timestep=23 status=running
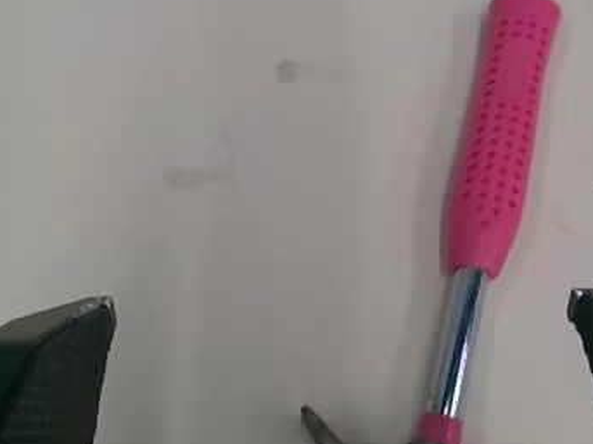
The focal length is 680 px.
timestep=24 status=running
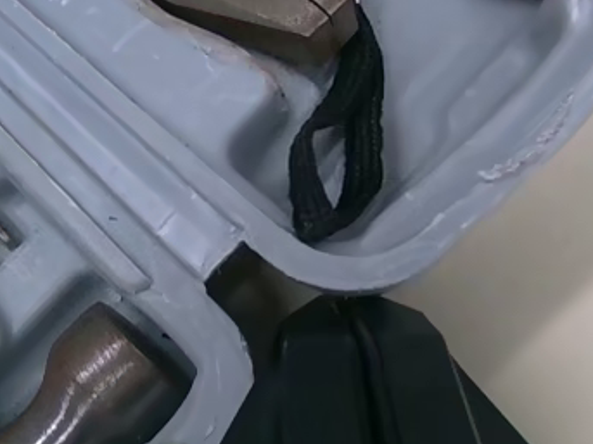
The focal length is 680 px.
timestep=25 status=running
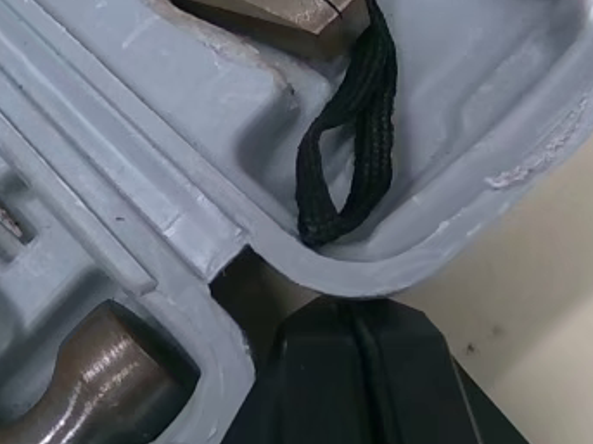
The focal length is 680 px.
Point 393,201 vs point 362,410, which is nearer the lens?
Comparing point 393,201 and point 362,410, the smaller distance from the camera belongs to point 362,410.
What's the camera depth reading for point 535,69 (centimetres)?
Point 535,69 lies at roughly 10.0 cm from the camera.
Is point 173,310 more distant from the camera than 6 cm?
Yes.
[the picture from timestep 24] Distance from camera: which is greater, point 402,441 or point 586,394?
Of point 402,441 and point 586,394, the camera is farther from point 586,394.
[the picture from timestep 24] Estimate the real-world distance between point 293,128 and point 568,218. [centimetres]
As the crow flies, point 293,128 to point 568,218 is 4.7 cm.
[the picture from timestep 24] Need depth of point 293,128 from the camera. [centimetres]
The depth of point 293,128 is 10.7 cm.
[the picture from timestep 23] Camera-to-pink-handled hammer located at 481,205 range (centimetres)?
The photo places the pink-handled hammer located at 481,205 at a depth of 21.7 cm.
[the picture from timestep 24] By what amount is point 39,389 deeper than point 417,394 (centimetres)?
With point 417,394 set to zero depth, point 39,389 sits at 2.8 cm.
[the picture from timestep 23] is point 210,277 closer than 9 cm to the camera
No.
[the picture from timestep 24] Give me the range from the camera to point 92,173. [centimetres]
The z-distance from the camera to point 92,173 is 10.2 cm.
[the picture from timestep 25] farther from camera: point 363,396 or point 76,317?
For point 363,396 versus point 76,317, the deeper object is point 76,317.
